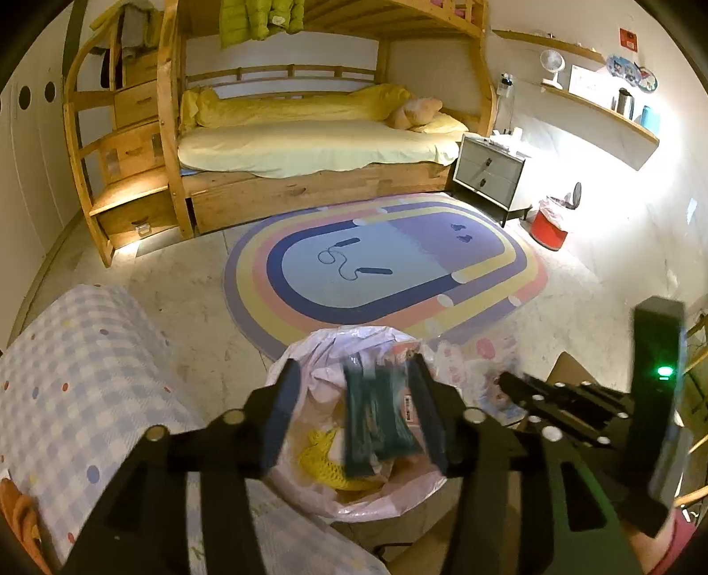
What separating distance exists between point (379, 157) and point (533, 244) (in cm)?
96.8

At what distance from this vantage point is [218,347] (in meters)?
0.664

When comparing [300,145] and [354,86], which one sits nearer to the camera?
[300,145]

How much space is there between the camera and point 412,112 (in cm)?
160.1

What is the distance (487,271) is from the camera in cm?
103.6

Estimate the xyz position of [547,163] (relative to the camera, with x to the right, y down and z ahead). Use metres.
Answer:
(1.207, -0.795, 1.263)

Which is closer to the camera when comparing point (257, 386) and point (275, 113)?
point (257, 386)

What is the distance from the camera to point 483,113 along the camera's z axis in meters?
1.473

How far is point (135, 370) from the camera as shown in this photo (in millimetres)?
185

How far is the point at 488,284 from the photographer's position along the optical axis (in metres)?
0.969

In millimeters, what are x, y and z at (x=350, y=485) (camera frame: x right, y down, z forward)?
(-5, 303, 339)

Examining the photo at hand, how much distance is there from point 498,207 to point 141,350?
1.757 meters

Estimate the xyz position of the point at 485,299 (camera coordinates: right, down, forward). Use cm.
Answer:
(47.3, 3.8, 90.6)

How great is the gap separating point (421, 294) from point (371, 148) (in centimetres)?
79.3

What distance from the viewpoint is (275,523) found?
0.422ft

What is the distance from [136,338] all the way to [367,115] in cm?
233.2

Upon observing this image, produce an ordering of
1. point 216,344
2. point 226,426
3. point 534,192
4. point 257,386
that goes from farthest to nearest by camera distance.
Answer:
point 534,192 → point 216,344 → point 257,386 → point 226,426

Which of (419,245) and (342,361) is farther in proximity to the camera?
(419,245)

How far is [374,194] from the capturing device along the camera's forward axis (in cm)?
139.9

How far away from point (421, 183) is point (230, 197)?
1.061m

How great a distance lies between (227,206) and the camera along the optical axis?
1050 mm

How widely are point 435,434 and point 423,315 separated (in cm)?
76.8

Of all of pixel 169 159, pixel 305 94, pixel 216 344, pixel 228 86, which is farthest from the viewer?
pixel 305 94
